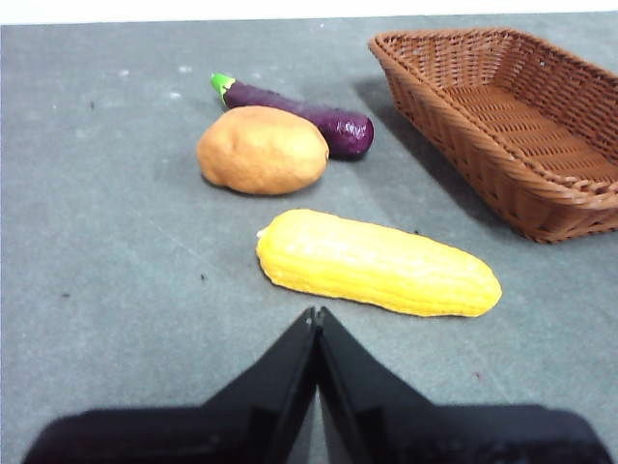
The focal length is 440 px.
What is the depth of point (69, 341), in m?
0.22
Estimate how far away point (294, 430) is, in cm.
9.2
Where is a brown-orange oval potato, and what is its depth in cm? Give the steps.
Pixel: (263, 150)
Edge pixels: (197, 149), (327, 149)
Size in pixels = 327 − 197 = 130 px
Actual size ≈ 9.0 cm
Depth = focal length × actual size ÷ size in pixels = 440 × 9.0 ÷ 130 = 30.5 cm
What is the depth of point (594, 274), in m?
0.28
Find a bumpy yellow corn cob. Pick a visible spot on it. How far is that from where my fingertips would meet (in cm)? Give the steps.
Where the fingertips would meet: pixel (316, 321), depth ≈ 13.3 cm
Bumpy yellow corn cob: pixel (312, 251), depth ≈ 22.9 cm
Forward = object depth − fingertip depth = 22.9 − 13.3 = 9.6 cm
Right of the fingertips ≈ -0.2 cm
Down from the fingertips ≈ -1.7 cm
Distance = √(forward² + right² + down²) = √(9.6² + (-0.2)² + (-1.7)²) = 9.8 cm
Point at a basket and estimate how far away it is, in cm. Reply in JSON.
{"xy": [518, 111], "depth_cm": 44.8}
